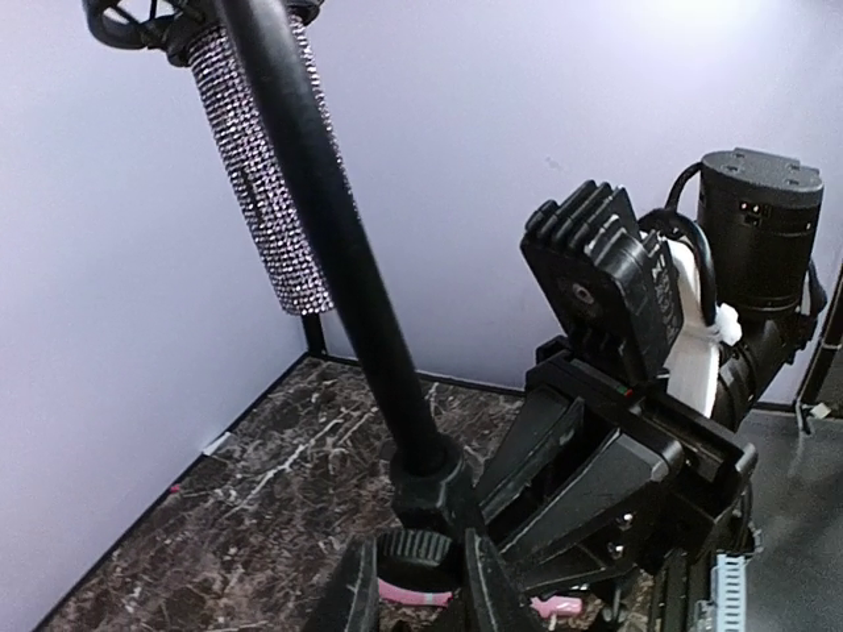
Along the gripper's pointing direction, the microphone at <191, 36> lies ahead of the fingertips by 6 cm.
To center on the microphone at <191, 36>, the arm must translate left.
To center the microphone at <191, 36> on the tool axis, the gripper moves 7 cm left and 12 cm up.
